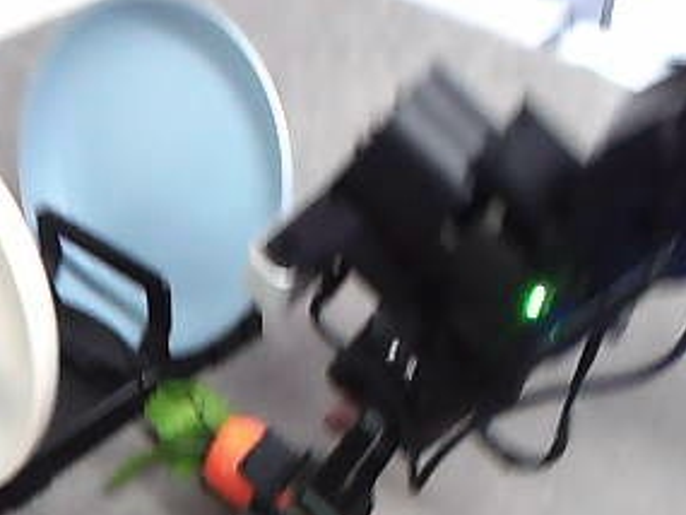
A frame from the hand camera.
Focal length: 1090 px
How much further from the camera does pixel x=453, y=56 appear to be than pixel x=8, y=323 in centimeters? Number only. 49.2
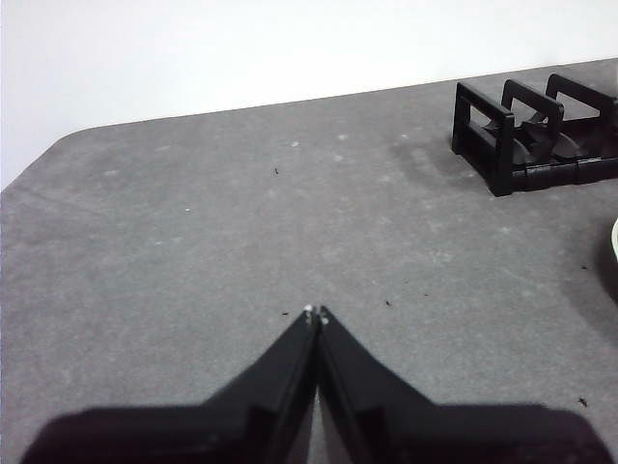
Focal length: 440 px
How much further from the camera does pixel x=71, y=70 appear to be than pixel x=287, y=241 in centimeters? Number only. 30.2
